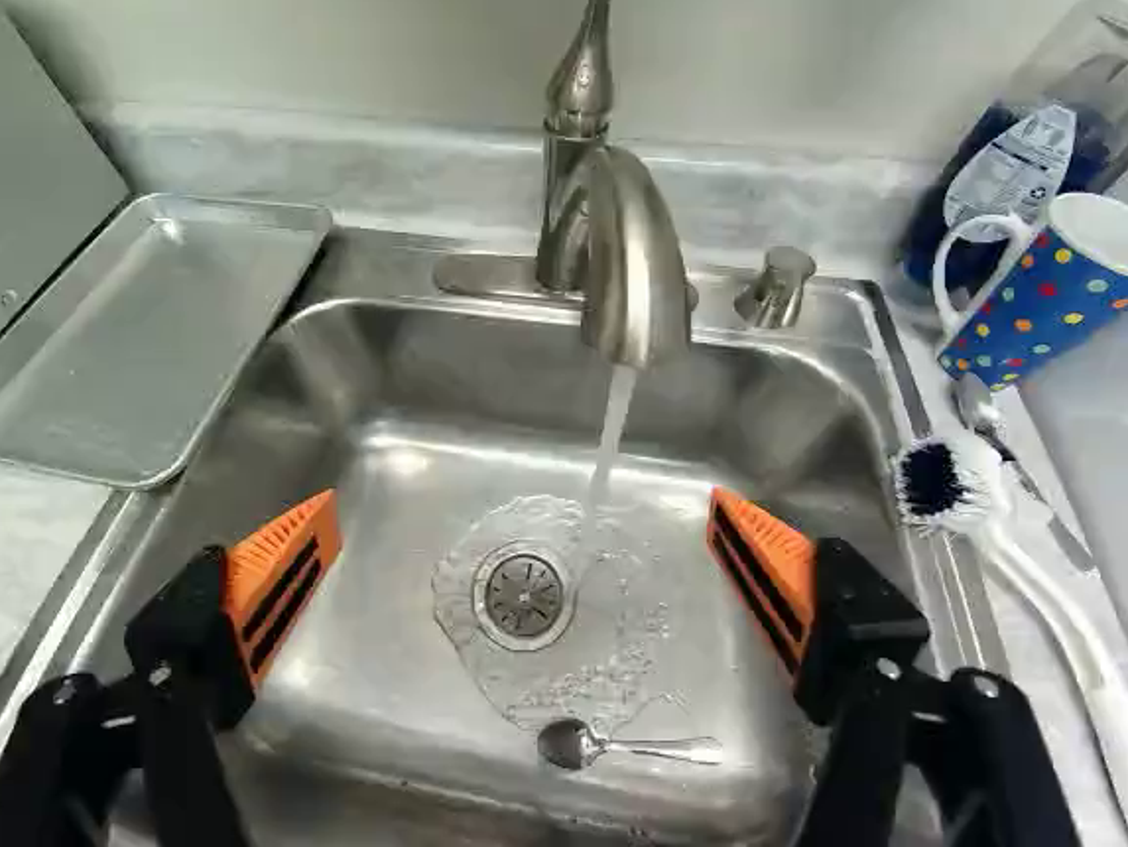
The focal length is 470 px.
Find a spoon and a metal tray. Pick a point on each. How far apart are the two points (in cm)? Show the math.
Spoon: at (569, 743), depth ≈ 44.4 cm
Metal tray: at (105, 383), depth ≈ 41.7 cm
Offset across the image ≈ 54.1 cm
Depth offset = 44.4 - 41.7 = 2.7 cm
Straight-line distance = √(offset across the image² + depth offset²) = √(54.1² + 2.7²) = 54.2 cm
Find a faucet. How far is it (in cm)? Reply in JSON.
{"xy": [609, 247], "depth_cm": 21.7}
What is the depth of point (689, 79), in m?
0.41
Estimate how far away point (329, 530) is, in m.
0.18
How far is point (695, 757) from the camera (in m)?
0.43
